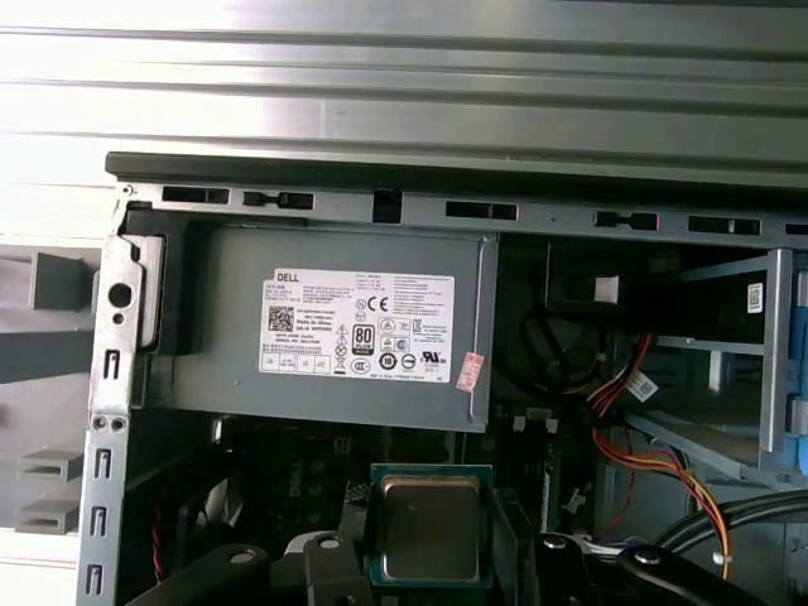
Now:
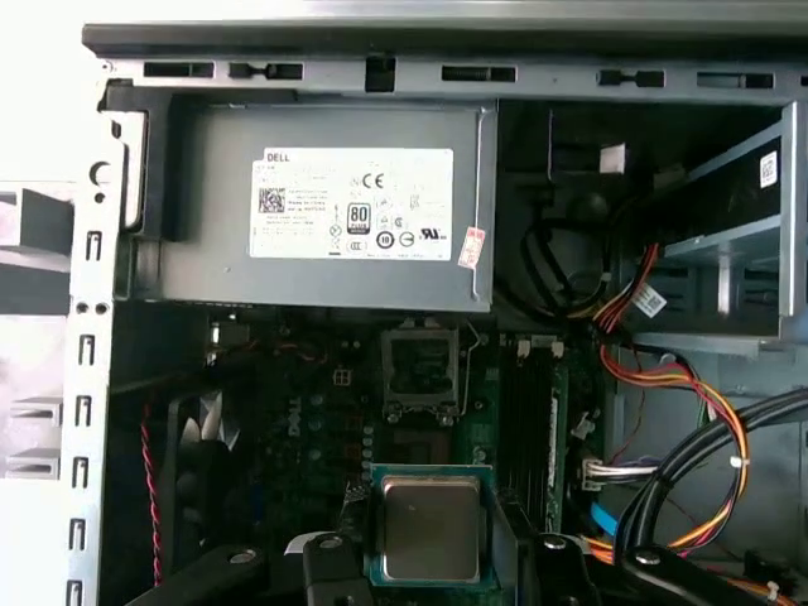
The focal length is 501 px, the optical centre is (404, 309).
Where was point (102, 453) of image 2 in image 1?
[116, 557]
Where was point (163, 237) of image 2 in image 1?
[177, 354]
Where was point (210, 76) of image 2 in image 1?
[225, 202]
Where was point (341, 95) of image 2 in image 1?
[349, 223]
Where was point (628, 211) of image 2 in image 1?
hidden
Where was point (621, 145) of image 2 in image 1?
[615, 277]
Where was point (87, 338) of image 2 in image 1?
[104, 452]
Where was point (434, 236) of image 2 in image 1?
[435, 359]
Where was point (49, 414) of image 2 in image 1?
[57, 470]
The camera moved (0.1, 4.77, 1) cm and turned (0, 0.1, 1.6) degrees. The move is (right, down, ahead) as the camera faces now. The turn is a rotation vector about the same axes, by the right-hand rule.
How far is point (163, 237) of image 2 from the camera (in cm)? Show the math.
In image 1: (177, 354)
Lens distortion: small
Without the rotation = (177, 354) rotated by (0, -0.1, -1.6) degrees = (177, 360)
Parallax in y = 360 - 237 = 123 px
Pixels from centre = 360 - 309 = 51 px
Depth = (focal length × move down - pixels from centre × move ahead) / parallax = (501 × 4.77 - 51 × 1) / 123 = (2389.77 - 51) / 123 = 2338.77 / 123 = 19.0 cm
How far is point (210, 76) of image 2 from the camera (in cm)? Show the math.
In image 1: (225, 202)
Lens distortion: small
Without the rotation = (225, 202) rotated by (0, -0.1, -1.6) degrees = (221, 207)
Parallax in y = 207 - 76 = 131 px
Pixels from centre = 207 - 309 = -102 px
Depth = (focal length × move down - pixels from centre × move ahead) / parallax = (501 × 4.77 - (-102) × 1) / 131 = (2389.77 - (-102)) / 131 = 2491.77 / 131 = 19.0 cm
